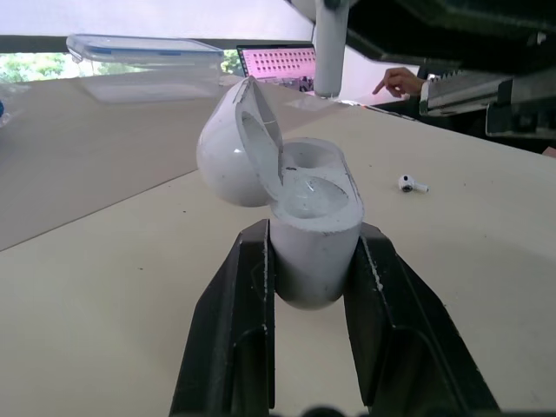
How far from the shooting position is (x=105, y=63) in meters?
0.411

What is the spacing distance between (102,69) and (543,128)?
1.484 feet

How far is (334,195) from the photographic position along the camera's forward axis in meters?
0.076

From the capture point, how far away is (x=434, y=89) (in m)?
0.138

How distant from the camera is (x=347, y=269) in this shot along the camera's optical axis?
78 mm

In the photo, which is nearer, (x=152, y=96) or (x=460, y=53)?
(x=460, y=53)

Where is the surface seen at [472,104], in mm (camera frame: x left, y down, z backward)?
(-71, -38, -124)

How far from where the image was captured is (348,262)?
7.7 centimetres

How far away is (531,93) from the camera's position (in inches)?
3.84

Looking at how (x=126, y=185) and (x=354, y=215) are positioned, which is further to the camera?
(x=126, y=185)

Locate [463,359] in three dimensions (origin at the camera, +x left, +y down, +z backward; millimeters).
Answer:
(-32, 26, -58)

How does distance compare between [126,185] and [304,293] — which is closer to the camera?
[304,293]

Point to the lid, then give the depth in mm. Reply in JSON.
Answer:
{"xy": [228, 152], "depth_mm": 61}

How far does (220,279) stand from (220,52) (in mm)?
503

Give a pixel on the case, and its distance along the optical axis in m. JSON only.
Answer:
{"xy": [310, 235], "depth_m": 0.067}

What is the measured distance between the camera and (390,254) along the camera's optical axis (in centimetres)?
7.3

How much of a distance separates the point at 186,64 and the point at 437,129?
0.397m

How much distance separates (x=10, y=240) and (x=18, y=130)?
190 millimetres

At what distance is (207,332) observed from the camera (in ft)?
0.201
